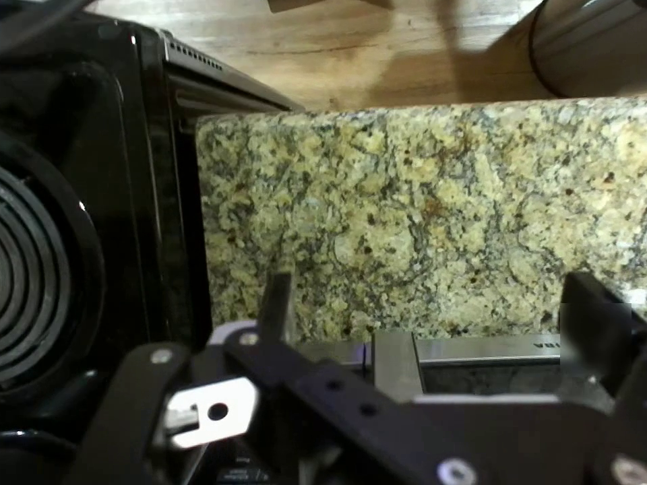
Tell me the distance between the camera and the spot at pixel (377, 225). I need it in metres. 0.412
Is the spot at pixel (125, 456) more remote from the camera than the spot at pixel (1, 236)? Nope
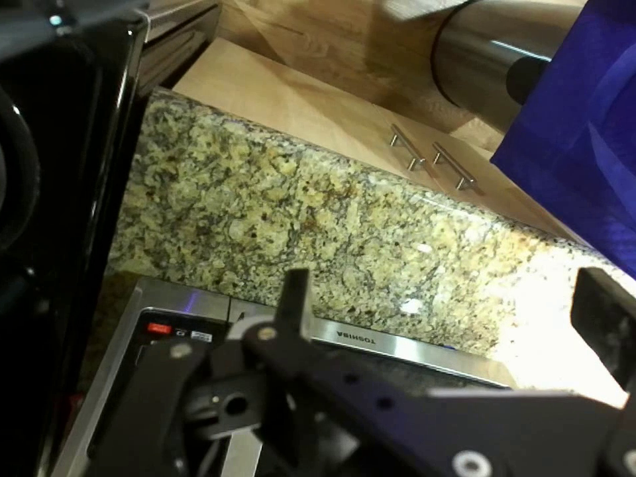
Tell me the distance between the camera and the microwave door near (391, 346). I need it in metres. 0.586
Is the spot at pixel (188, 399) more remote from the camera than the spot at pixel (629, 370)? Nope
